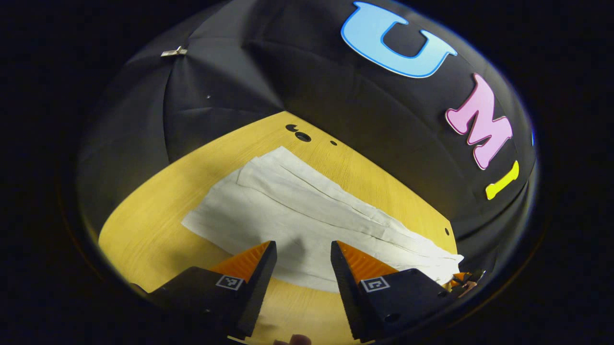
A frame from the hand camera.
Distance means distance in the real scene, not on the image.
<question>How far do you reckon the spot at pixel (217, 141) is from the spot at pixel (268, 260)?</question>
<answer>27.8 cm.</answer>
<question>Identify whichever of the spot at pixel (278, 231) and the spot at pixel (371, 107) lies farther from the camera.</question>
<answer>The spot at pixel (371, 107).</answer>
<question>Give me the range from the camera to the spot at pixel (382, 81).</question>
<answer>29.9 cm.</answer>
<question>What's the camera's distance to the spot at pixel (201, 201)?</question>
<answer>17.2 cm.</answer>
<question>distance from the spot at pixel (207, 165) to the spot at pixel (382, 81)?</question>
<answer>46.1 cm.</answer>
